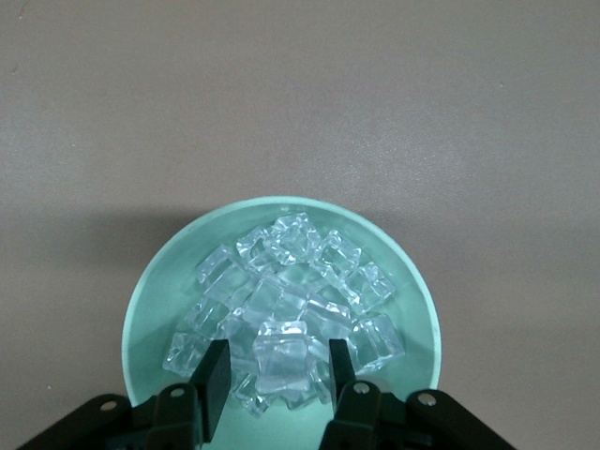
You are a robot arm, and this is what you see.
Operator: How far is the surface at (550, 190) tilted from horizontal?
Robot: About 0°
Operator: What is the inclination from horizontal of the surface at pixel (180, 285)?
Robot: About 45°
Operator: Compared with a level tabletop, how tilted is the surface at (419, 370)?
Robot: About 69°
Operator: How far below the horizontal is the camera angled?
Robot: About 87°
